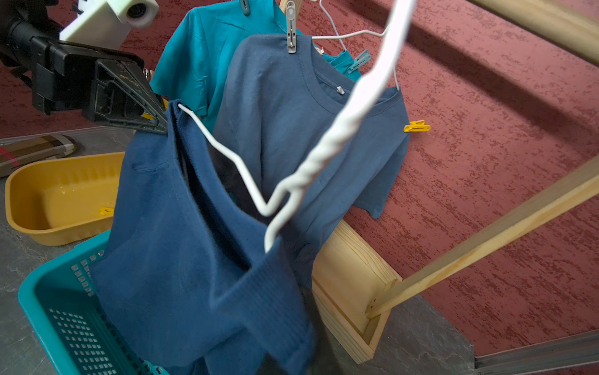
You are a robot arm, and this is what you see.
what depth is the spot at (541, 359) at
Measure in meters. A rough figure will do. 0.50 m
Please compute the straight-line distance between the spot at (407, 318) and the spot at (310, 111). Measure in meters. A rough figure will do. 0.57 m
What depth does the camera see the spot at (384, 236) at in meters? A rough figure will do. 0.66 m
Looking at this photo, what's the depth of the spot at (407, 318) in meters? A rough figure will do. 0.58 m
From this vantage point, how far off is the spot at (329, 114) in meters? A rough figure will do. 0.39 m
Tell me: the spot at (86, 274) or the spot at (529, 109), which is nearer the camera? The spot at (86, 274)
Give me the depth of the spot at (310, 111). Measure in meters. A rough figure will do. 0.38 m
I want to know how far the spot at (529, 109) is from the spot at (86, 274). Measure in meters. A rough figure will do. 0.80 m
